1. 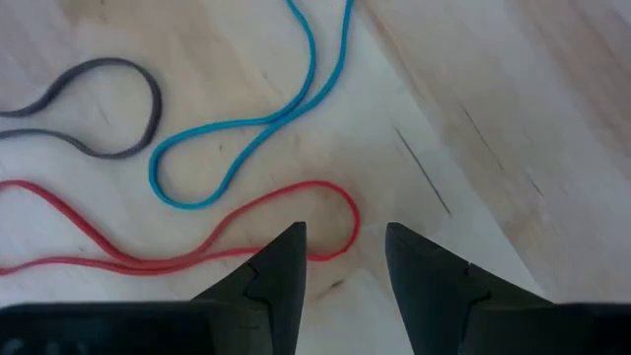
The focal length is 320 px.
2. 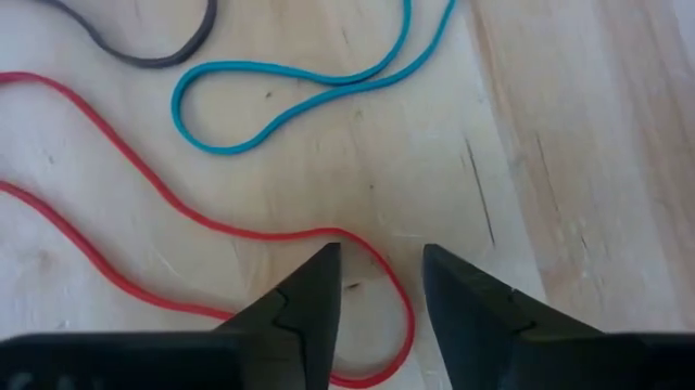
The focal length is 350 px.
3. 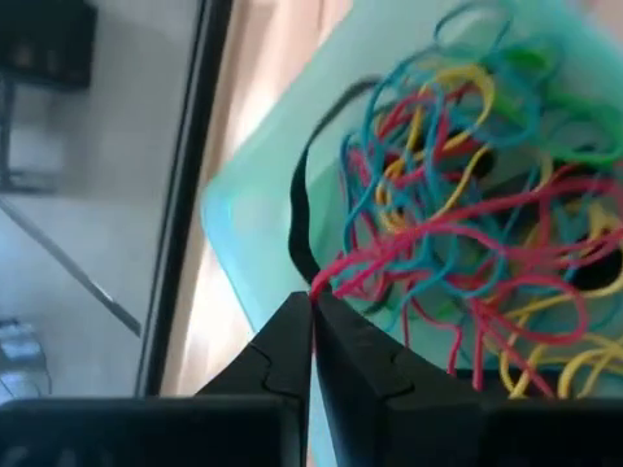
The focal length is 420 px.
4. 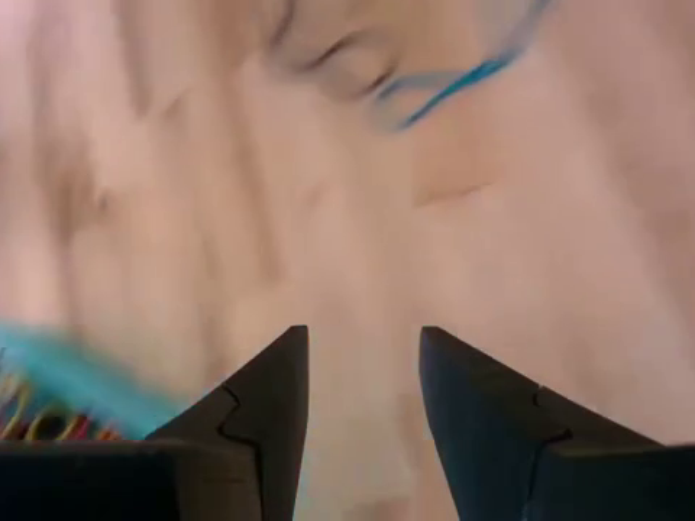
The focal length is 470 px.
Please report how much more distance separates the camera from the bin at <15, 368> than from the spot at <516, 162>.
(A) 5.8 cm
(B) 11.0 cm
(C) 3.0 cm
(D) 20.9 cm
A
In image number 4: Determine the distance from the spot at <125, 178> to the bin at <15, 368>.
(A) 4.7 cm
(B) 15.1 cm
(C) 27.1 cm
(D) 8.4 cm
B
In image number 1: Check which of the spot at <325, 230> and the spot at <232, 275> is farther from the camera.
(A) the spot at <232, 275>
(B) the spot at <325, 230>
B
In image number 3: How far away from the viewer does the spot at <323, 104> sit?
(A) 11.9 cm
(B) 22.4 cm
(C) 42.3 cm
B
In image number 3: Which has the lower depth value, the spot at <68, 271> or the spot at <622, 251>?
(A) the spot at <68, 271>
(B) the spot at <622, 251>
B
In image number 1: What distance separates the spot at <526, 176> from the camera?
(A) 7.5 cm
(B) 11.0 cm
B
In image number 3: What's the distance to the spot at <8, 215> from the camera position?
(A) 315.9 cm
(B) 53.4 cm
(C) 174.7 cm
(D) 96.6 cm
A
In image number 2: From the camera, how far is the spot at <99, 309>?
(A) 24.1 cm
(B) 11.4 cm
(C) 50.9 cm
B
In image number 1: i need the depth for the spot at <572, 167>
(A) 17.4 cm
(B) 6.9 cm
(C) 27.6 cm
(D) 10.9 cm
D
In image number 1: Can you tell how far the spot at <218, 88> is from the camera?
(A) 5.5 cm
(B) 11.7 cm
B
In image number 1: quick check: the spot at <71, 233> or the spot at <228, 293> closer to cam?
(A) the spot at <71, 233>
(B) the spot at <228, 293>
B
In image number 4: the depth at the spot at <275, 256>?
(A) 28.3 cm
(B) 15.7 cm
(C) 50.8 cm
A
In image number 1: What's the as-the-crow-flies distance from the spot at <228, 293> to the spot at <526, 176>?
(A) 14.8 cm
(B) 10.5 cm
B
